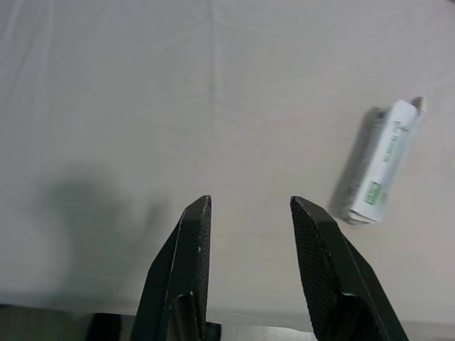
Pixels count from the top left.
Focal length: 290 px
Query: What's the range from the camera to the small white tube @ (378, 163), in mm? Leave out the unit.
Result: 305
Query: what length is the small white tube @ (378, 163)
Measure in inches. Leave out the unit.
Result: 5.8
